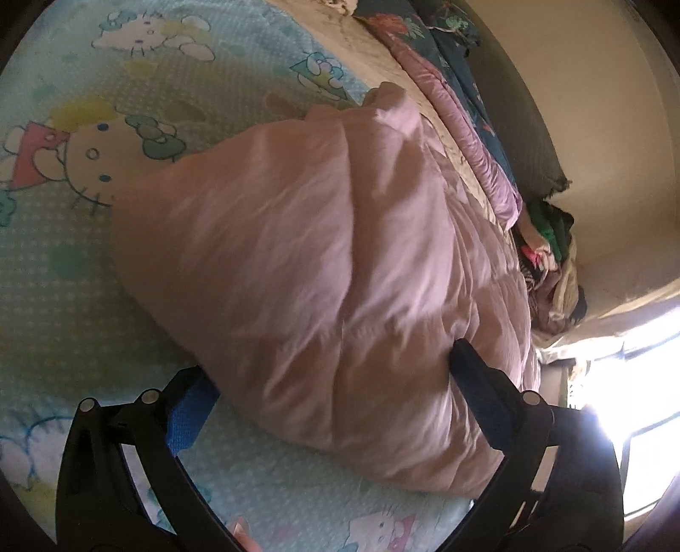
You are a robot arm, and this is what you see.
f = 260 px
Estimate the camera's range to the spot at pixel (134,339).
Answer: Close to 8.3 centimeters.
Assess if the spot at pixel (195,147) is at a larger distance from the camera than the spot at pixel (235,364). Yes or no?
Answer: yes
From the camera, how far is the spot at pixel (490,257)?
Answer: Close to 16.7 centimeters.
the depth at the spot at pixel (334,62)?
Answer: That's 26.7 centimeters.
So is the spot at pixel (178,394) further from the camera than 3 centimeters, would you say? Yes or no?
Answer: yes
